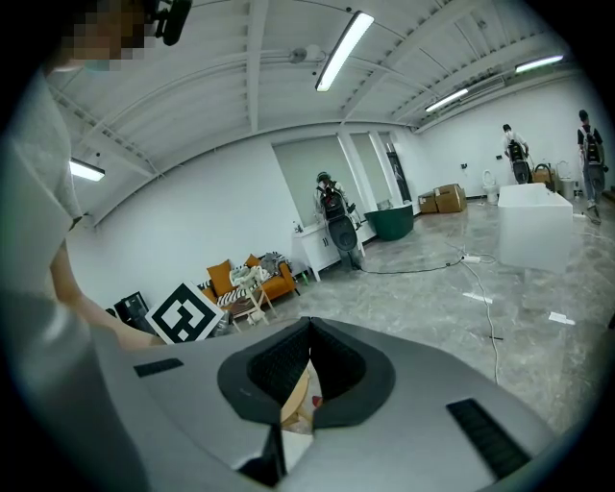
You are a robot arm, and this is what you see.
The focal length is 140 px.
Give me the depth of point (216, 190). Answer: 6.8 feet from the camera.
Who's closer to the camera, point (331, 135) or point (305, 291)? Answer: Point (305, 291) is closer.
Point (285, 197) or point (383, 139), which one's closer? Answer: Point (285, 197), it seems.
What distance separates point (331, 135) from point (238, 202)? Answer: About 8.1 feet, straight-line.
